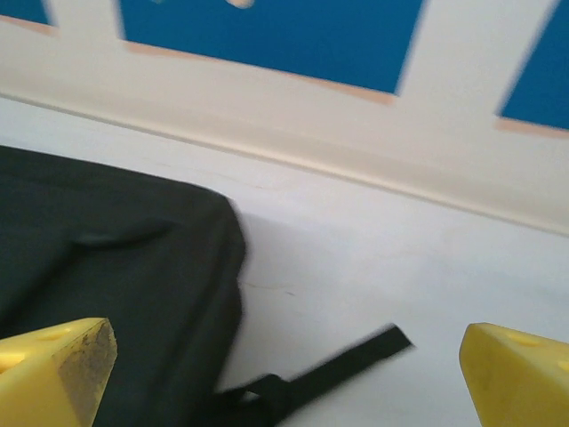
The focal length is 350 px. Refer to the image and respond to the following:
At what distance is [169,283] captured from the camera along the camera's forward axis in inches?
8.55

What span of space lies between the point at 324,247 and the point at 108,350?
1.058 ft

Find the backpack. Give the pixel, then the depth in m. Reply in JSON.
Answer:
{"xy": [107, 267], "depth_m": 0.215}

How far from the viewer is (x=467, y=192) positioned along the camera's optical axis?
0.502m

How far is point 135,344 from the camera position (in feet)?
0.609

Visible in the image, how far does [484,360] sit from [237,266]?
17.7 cm

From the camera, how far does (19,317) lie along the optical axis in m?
0.177

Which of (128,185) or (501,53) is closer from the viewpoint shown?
(128,185)

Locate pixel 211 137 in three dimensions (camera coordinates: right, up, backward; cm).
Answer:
(-11.6, 12.3, -57.4)

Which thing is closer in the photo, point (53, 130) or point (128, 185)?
point (128, 185)

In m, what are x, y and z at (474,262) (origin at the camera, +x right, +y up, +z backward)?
(0.226, -0.060, -0.406)

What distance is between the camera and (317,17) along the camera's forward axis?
16.90 inches

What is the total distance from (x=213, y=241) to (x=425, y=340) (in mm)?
217

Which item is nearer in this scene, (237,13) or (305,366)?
(305,366)

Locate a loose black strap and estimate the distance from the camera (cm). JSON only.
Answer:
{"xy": [356, 360], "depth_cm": 29.2}

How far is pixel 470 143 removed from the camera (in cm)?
46.2

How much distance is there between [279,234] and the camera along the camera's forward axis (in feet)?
1.345

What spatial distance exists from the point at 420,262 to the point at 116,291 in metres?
0.320

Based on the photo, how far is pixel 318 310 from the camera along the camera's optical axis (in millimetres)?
332
